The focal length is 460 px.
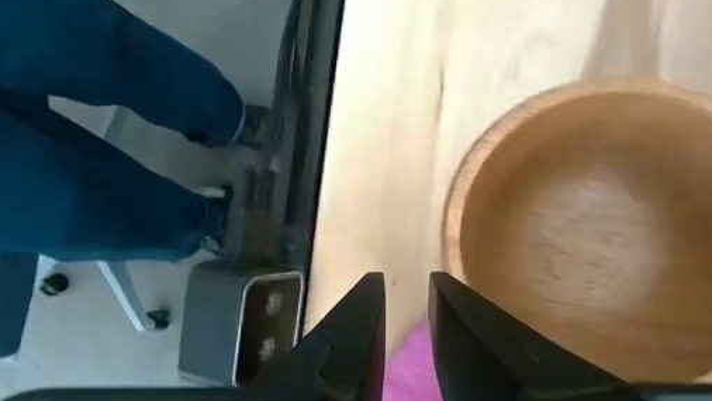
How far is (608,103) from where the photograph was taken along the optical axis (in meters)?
0.131

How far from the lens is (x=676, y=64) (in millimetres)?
171

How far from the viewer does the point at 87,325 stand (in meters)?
1.267

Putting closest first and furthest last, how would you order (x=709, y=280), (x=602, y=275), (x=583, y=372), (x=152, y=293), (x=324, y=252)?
(x=583, y=372)
(x=709, y=280)
(x=602, y=275)
(x=324, y=252)
(x=152, y=293)

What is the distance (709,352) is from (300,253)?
0.498 ft

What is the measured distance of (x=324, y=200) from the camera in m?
0.213

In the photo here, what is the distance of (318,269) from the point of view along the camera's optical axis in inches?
8.32

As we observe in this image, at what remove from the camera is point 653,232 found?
6.41 inches

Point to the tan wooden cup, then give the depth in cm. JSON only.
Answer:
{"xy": [619, 227], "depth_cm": 17.1}

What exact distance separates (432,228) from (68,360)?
1.447 m

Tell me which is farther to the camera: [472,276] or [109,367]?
[109,367]

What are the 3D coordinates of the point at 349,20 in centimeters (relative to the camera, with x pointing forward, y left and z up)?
(21.4, 0.3, 8.4)

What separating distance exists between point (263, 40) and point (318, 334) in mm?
1204

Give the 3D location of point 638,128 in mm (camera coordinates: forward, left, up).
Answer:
(138, -87, 22)

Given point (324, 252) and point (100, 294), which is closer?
point (324, 252)

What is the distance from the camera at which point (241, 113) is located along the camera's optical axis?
3.383 ft

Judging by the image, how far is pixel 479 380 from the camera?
7.0 cm

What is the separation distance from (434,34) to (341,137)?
6.1cm
